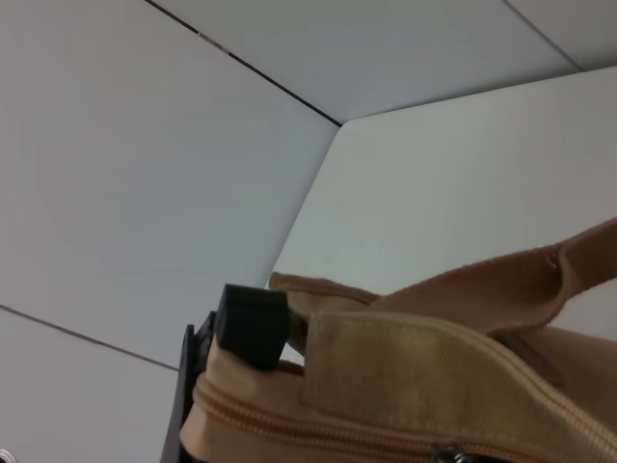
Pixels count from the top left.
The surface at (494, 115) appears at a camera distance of 53.6 centimetres.
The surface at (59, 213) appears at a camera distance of 68.7 centimetres.
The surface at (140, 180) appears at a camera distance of 72.2 centimetres.
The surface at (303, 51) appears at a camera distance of 65.5 centimetres.
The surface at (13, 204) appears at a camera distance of 66.6 centimetres.
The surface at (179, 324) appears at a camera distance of 76.1 centimetres.
